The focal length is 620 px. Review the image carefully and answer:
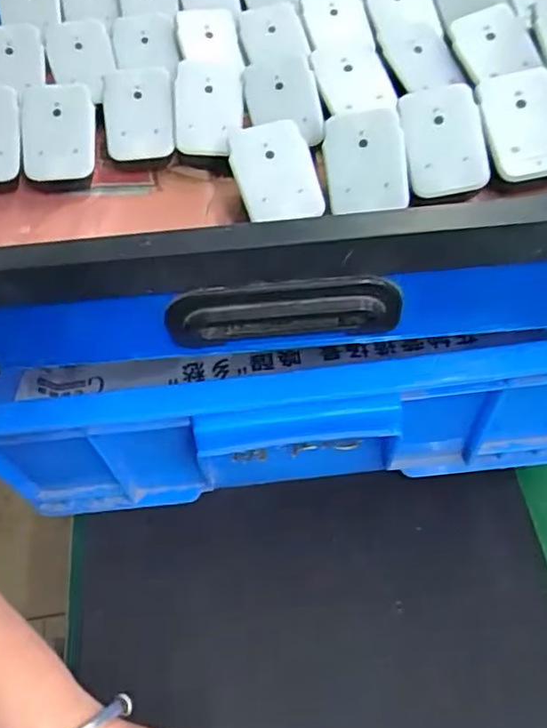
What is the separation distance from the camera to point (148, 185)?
0.412 meters

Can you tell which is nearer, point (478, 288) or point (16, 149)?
point (478, 288)

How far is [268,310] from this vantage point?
281 mm

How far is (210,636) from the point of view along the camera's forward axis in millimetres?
386

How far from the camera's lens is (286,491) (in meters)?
0.430

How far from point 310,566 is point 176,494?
0.343ft

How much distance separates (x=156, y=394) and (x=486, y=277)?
16.8 centimetres

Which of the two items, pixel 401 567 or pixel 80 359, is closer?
pixel 80 359

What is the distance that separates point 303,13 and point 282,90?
91 mm

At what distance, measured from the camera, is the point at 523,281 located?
0.277 meters

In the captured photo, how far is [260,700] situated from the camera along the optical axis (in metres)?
0.371

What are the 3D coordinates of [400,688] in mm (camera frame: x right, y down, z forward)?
(76, 195, 366)

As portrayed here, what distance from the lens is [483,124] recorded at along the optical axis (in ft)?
1.196

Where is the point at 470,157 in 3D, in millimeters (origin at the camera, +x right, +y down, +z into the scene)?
(111, -116, 354)

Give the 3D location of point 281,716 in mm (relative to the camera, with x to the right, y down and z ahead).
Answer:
(5, 213, 366)

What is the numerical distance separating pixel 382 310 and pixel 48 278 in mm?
147

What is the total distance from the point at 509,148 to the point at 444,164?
0.121 ft

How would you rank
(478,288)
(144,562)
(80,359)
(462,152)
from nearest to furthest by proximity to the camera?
(478,288)
(80,359)
(462,152)
(144,562)

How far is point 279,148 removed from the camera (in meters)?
0.364

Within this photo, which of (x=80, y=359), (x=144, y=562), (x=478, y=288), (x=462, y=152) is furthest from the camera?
(x=144, y=562)

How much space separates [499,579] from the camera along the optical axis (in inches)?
15.57

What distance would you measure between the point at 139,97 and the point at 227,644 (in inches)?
14.02

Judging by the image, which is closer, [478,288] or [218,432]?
[478,288]
